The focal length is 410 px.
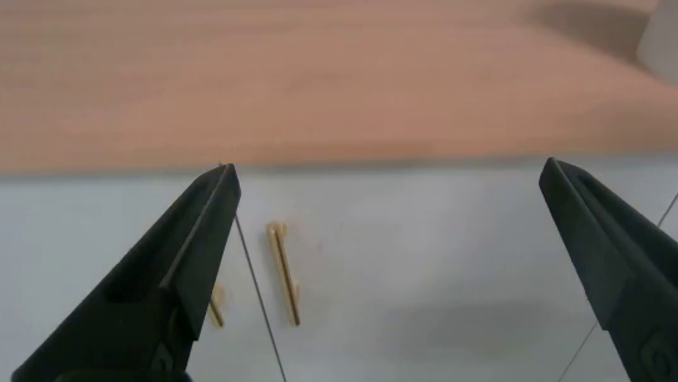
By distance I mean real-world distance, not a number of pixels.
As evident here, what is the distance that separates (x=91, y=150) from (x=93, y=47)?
23.3cm

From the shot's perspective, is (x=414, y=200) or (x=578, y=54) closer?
(x=414, y=200)

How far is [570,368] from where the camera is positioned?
580 mm

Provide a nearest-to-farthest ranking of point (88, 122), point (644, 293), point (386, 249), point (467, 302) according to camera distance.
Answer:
1. point (644, 293)
2. point (88, 122)
3. point (386, 249)
4. point (467, 302)

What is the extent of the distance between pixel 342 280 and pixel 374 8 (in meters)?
0.366

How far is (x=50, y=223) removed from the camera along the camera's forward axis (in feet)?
1.171

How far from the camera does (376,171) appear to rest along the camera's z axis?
0.314m

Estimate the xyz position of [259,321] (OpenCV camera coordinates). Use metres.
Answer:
(-0.093, 0.151, 0.476)

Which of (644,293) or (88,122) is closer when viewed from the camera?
(644,293)

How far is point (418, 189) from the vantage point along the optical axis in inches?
12.87

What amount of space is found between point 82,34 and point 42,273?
0.285m

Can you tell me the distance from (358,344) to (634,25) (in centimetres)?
51.3

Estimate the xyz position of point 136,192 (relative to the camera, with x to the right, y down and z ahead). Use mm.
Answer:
(-162, 2, 331)

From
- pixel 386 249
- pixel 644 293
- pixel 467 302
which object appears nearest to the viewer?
pixel 644 293

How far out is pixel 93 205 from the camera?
1.120 ft

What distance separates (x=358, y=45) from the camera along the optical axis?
0.434m

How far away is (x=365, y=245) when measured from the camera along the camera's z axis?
37.7cm

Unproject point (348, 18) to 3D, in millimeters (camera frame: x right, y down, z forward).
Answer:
(11, -217, 511)

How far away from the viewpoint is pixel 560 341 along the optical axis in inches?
20.31

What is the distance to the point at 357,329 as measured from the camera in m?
0.490

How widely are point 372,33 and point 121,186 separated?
1.007ft

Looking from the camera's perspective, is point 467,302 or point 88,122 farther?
point 467,302

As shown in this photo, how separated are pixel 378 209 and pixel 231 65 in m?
0.204
